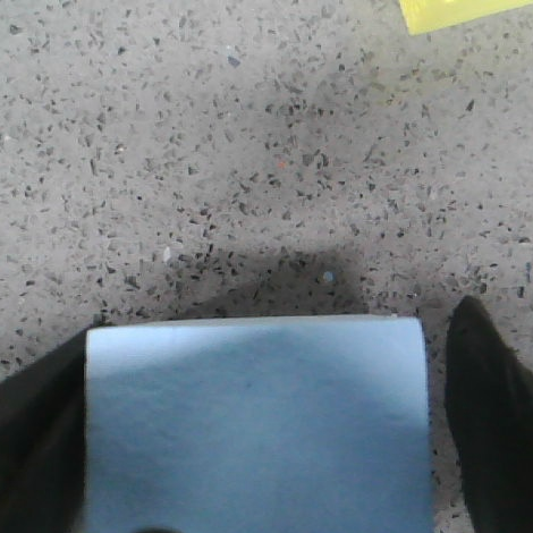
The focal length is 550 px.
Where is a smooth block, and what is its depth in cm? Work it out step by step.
Position in the image: (272, 430)
Endpoints: (87, 430), (428, 430)
Size in pixels = 428 - 87 = 341 px
Actual size ≈ 5.7 cm
Depth = focal length · actual size / size in pixels = 550 · 5.7 / 341 = 9.2 cm
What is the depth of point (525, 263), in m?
0.158
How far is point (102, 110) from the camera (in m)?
0.161
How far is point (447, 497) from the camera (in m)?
0.150
